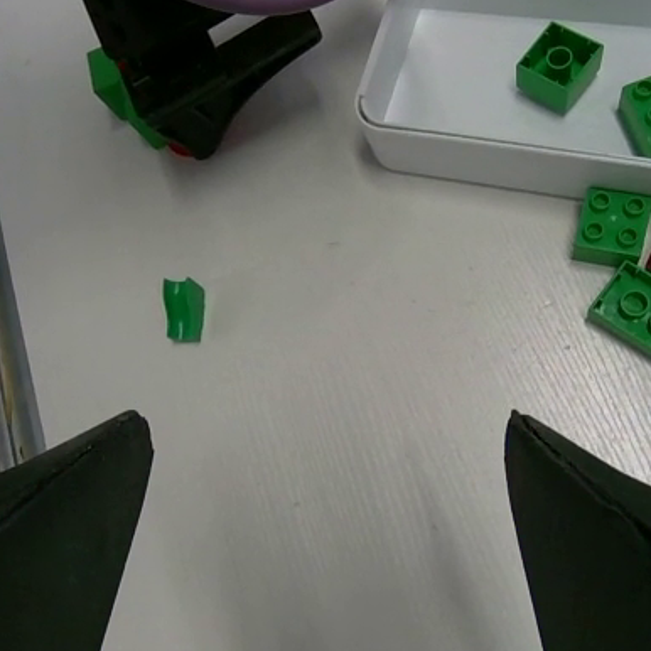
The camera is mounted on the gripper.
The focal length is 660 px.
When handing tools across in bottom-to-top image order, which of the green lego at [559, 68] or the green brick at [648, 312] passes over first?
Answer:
the green brick
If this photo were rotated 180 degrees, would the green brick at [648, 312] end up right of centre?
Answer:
no
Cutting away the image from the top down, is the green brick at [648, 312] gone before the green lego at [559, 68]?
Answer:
no
